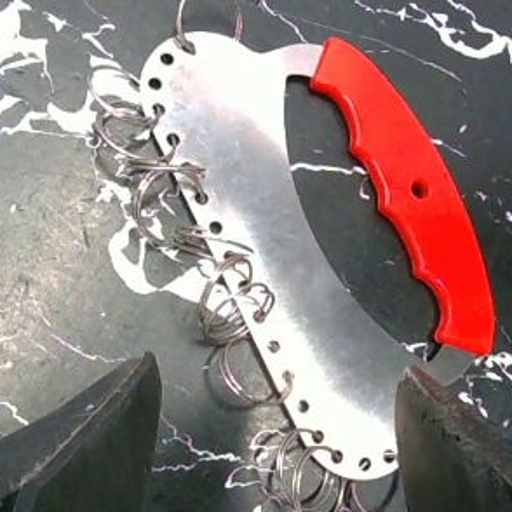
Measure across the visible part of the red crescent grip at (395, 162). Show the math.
Real size ≈ 11.7 cm
Edge pixels: (335, 37), (488, 352)
Apparent size = √((488 − 335)² + (352 − 37)²) = 350 px
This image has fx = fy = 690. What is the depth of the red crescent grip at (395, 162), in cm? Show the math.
Depth = focal length × real size / apparent size = 690 × 11.7 / 350 = 23.1 cm
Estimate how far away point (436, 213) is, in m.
0.229
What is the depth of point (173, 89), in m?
0.211
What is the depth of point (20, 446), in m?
0.096
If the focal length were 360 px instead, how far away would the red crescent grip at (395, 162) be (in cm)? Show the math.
Depth = focal length × real size / apparent size = 360 × 11.7 / 350 = 12.0 cm
